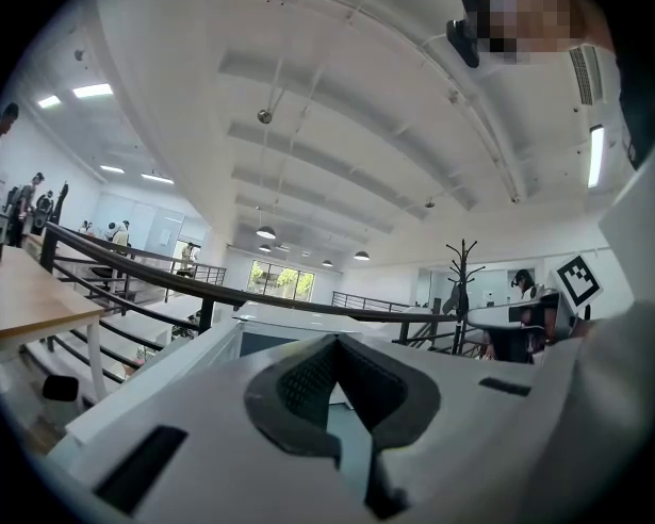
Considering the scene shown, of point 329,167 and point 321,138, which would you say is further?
point 329,167

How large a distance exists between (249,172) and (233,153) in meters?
0.716

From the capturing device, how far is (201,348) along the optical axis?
169 mm

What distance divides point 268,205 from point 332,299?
409.2 centimetres

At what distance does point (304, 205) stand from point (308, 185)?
765 mm

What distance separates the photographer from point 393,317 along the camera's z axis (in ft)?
3.792

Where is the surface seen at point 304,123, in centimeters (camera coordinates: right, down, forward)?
(-43.5, -247.2, 229.5)

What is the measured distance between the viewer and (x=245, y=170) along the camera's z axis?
372.9 cm

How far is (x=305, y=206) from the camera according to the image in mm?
4823

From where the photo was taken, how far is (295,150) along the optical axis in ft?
9.686

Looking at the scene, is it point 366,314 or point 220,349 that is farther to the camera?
point 366,314

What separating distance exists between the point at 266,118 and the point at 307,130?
4.172ft

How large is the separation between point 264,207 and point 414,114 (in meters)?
4.704

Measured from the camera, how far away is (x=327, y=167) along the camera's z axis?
324.6 cm

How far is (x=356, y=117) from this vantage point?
6.135ft

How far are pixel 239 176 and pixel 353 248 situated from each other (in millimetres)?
4765

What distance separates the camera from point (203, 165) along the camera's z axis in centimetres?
237.6

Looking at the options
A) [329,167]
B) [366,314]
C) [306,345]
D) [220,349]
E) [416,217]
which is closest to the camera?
[306,345]

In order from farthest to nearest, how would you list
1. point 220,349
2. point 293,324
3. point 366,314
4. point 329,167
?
1. point 329,167
2. point 366,314
3. point 293,324
4. point 220,349

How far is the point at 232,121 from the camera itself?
226.9cm

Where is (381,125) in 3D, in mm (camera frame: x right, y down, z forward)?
(856, -2183, 1997)

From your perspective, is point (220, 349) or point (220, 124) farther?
point (220, 124)

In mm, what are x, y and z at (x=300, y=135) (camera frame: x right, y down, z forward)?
(-535, -2451, 2610)
